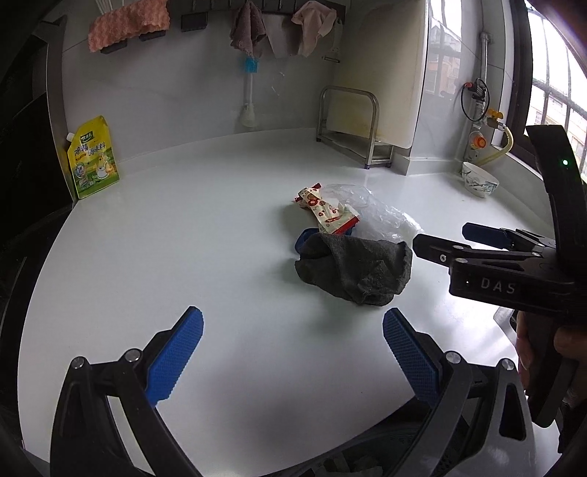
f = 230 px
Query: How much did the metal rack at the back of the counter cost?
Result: The photo doesn't show what the metal rack cost, so I can't tell.
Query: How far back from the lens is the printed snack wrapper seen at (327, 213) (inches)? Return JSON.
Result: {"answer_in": 9.7}
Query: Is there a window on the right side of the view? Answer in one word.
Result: Yes
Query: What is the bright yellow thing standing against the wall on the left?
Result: It is a printed pouch with a cartoon-like picture on it.
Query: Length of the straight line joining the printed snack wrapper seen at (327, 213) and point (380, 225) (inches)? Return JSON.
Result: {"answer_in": 2.4}
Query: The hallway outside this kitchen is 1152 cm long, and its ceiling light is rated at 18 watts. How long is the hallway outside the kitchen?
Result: The hallway outside the kitchen is 1152 cm long.
